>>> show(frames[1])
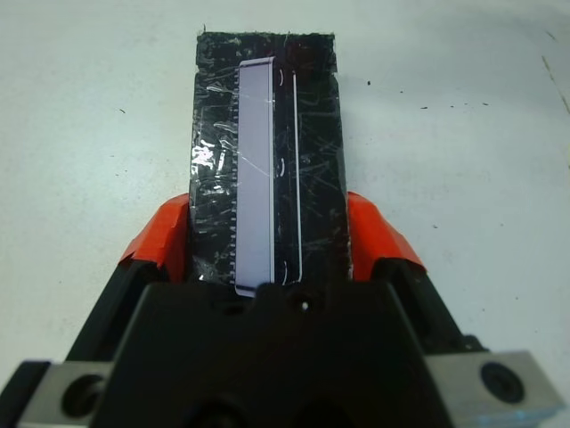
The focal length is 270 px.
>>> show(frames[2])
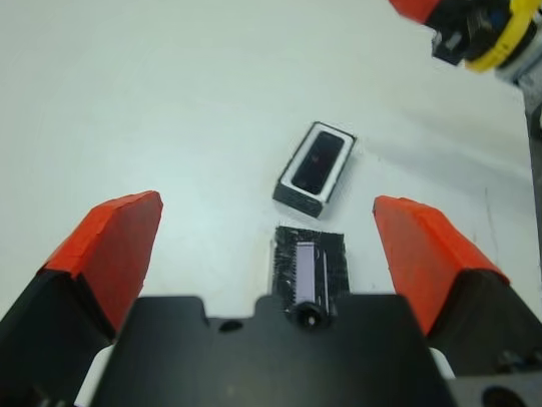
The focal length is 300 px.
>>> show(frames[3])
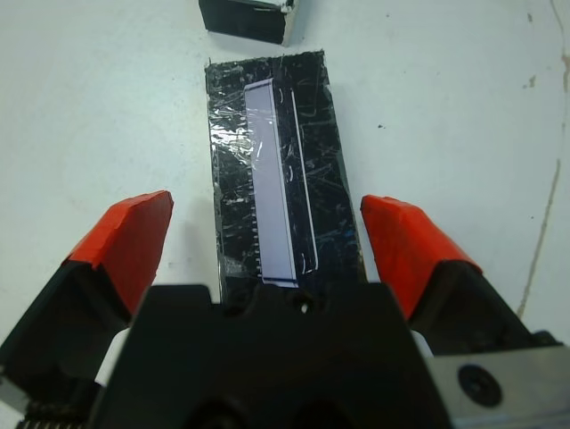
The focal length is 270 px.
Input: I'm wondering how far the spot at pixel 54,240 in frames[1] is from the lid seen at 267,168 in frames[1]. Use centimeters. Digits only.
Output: 10.9
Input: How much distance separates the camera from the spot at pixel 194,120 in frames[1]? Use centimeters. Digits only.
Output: 11.6
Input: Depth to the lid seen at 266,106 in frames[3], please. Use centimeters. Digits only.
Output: 11.4
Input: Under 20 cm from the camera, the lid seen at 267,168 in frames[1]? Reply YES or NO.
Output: YES
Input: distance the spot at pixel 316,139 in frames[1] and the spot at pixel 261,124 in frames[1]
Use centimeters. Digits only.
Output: 2.4
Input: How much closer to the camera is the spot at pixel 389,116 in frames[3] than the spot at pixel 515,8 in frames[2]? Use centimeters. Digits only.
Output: 11.5
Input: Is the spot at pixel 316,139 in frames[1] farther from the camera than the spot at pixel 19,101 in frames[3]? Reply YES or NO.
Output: NO
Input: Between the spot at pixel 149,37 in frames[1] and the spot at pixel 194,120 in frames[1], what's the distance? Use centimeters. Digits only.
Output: 9.3
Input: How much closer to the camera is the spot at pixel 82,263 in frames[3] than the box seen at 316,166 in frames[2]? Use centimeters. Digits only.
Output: 22.2
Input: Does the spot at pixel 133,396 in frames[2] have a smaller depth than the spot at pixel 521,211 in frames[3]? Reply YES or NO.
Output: YES
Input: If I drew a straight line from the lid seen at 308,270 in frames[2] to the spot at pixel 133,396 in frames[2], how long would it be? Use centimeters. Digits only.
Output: 18.2
